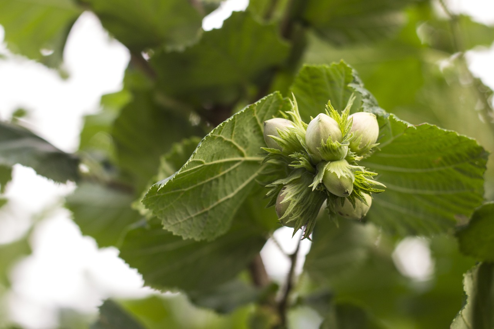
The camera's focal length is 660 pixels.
Jaw opening for the green hazelnut seen at (321, 134)? -> The green hazelnut seen at (321, 134): about 1.6 cm.
What width must the gripper clear to close on the stem seen at (288, 287)? -> 0.4 cm or so.
Would the hazelnut cluster seen at (321, 165) go between two walls 9.8 cm apart? Write 1 for yes and 0 for no. -> 1
How far does the camera sit from the brown twig seen at (259, 272)? -> That's 41.5 cm.
Quick check: how far is the stem seen at (288, 287) from the brown twig seen at (259, 272)? -> Straight line: 4.6 cm.
Need the closer of the stem seen at (288, 287) and the green hazelnut seen at (321, 134) to the camera. -> Closer: the green hazelnut
